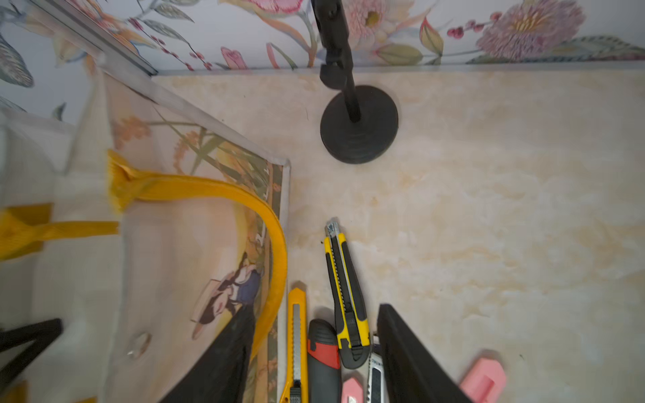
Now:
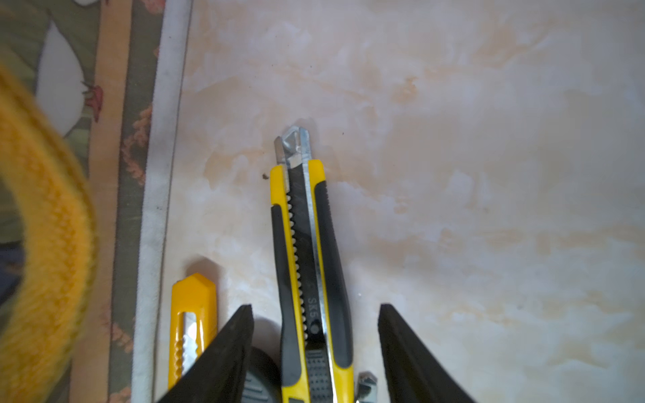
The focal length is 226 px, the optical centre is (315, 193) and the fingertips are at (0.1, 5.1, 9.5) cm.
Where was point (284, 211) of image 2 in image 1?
[331, 255]
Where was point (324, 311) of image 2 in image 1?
[351, 299]
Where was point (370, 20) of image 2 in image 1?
[356, 177]
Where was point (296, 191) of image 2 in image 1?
[334, 247]
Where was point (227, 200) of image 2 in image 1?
[307, 254]
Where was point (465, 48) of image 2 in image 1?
[393, 182]
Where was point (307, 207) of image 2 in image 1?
[340, 253]
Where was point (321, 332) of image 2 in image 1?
[351, 307]
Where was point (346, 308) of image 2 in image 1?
[362, 297]
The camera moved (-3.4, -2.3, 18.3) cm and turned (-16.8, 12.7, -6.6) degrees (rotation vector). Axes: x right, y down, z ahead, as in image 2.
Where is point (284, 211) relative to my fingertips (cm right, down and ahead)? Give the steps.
Same point in image 1: (331, 255)
Lens distortion: small, but non-square pixels can throw off triangulation
Depth by eye ~ 11.6 cm
Right of the camera = (x - centre x) * depth / focal length = (284 - 315) * 11.6 / 226 = -1.6 cm
Down from the camera = (y - centre y) * depth / focal length = (211 - 193) * 11.6 / 226 = 0.9 cm
Offset = (right, down, depth) - fingertips = (-1.6, 0.9, 11.6) - (0.1, 5.1, 9.5) = (-1.7, -4.2, 2.1) cm
Is that point where the fingertips would close? no
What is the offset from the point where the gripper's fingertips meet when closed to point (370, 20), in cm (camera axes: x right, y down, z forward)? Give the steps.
Same point in image 1: (356, 177)
Lens distortion: small, but non-square pixels can throw off triangulation
Depth by eye ~ 12.1 cm
Right of the camera ~ 3.0 cm
Down from the camera ~ -8.6 cm
Offset = (right, down, depth) - fingertips = (3.0, -8.6, 12.1) - (0.1, 5.1, 9.5) = (2.9, -13.7, 2.6) cm
Is that point where the fingertips would close? no
